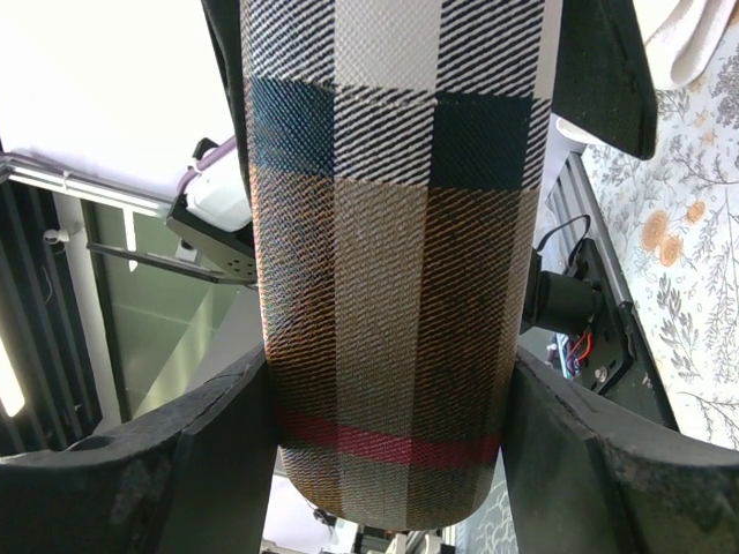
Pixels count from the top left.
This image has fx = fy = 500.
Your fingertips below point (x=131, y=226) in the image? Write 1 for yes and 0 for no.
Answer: 1
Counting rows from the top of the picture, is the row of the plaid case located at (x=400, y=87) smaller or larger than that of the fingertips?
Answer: smaller
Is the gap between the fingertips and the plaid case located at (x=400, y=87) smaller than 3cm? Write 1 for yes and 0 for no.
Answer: 0
